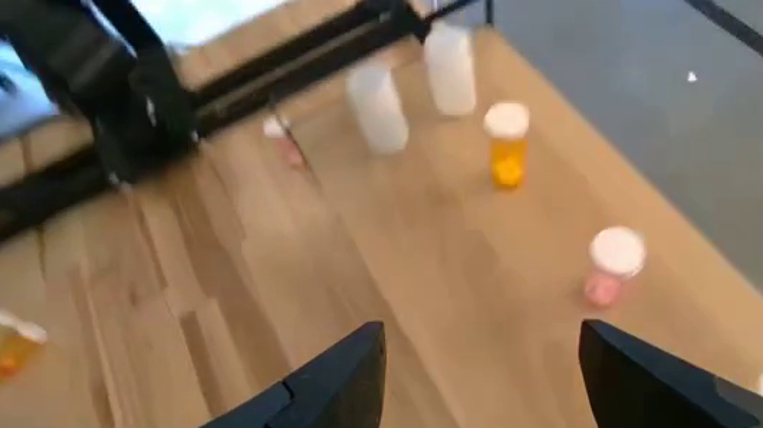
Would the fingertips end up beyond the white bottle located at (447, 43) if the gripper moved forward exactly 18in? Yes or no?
yes
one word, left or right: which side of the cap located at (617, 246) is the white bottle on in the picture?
left
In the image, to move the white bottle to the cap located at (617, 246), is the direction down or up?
down
